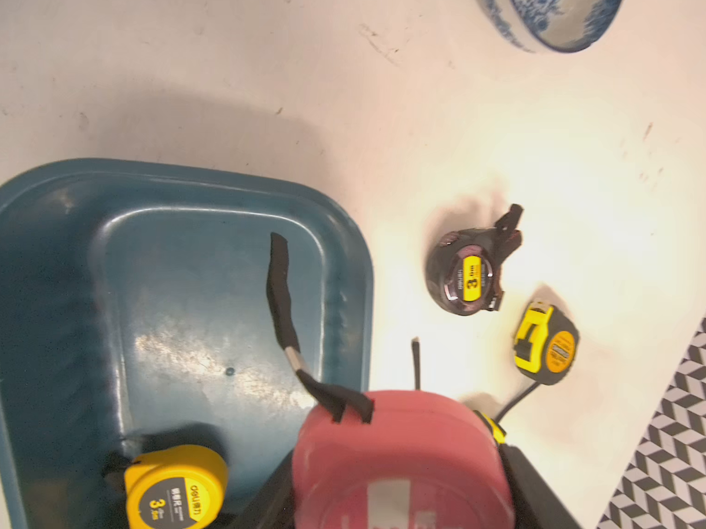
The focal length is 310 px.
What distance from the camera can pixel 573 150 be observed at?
0.314 meters

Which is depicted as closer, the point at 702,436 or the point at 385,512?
the point at 385,512

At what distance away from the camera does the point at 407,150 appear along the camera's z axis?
25.6 centimetres

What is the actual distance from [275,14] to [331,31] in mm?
38

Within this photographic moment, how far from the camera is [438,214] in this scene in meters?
0.275

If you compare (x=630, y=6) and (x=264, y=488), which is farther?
(x=630, y=6)

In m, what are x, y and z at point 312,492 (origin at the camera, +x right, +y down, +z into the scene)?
(-0.009, 0.048, 0.068)

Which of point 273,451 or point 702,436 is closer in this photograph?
point 273,451

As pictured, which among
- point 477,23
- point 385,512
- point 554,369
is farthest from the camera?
point 554,369

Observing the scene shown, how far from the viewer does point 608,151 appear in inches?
13.06

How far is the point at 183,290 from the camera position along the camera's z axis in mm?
217

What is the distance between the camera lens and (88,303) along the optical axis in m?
0.198

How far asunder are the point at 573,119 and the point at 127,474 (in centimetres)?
47.7

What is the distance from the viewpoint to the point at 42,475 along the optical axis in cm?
17.0

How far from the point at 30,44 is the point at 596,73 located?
447mm

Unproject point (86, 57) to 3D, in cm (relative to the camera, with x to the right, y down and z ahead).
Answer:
(-14.4, -10.5, 18.8)

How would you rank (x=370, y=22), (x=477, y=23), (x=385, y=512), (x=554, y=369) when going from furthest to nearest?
1. (x=554, y=369)
2. (x=477, y=23)
3. (x=370, y=22)
4. (x=385, y=512)

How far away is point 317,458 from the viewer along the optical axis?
0.070 m

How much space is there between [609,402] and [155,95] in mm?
624

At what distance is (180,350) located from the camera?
0.223m

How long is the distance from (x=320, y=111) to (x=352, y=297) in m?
0.128

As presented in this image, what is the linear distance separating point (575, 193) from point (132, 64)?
0.398 m

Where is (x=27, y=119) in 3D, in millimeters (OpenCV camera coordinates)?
(-171, -72, 185)
